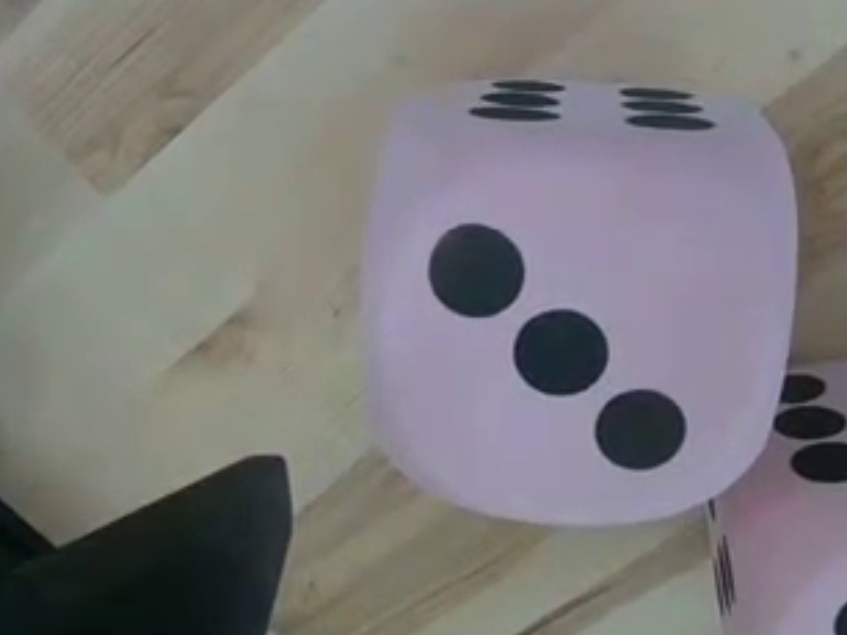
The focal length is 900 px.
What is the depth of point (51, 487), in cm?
26.8
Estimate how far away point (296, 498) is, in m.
0.268
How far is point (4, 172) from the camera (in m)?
0.231
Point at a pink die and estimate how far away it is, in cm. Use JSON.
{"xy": [578, 271], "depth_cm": 15.7}
